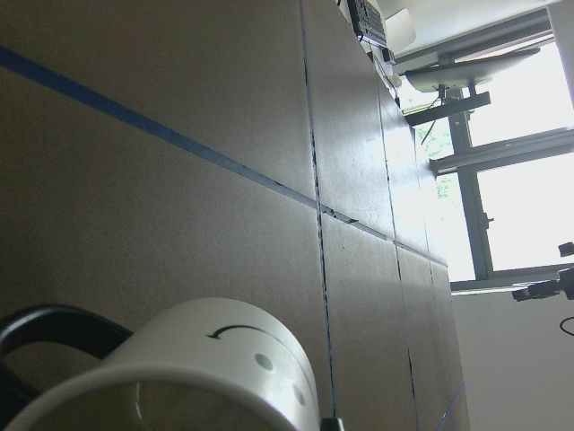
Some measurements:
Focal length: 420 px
Question: What's the depth of the point at x=198, y=230 in this frame?
Answer: Maybe 296 millimeters.

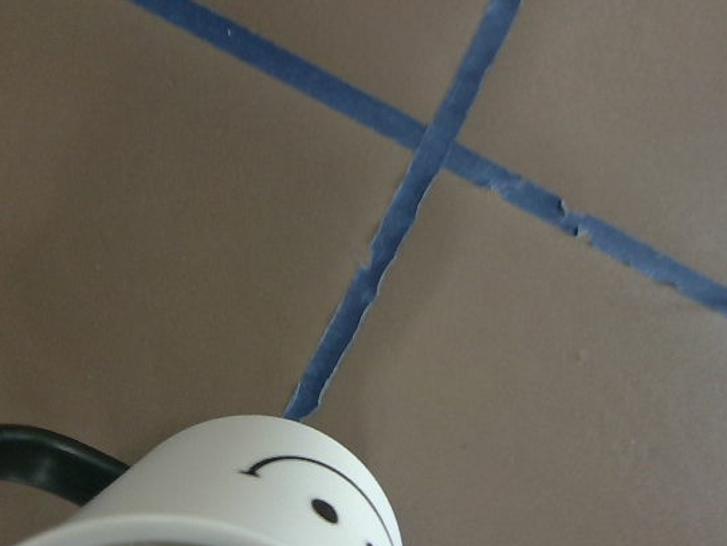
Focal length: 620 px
Question: What's the depth of the point at x=311, y=303 in this frame?
Answer: Maybe 208 millimeters.

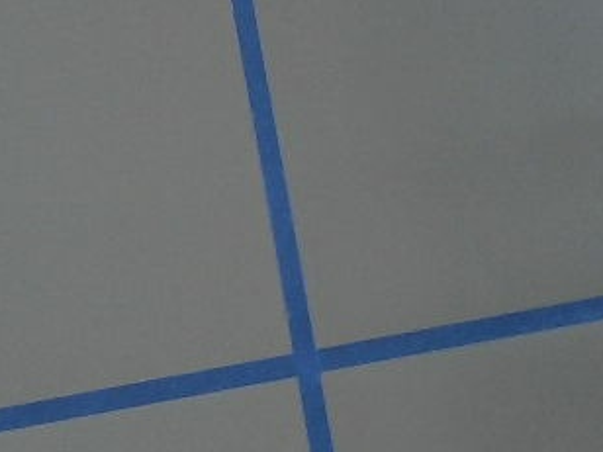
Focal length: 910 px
Question: What's the depth of the point at x=455, y=392 in this frame?
Answer: Maybe 392 millimeters.

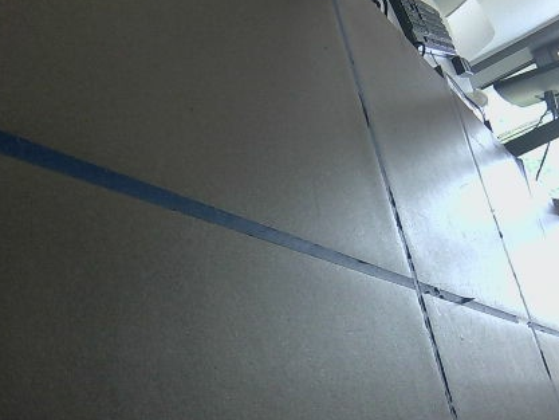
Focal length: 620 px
Question: What's the depth of the point at x=389, y=283 in this frame?
Answer: Maybe 486 millimeters.

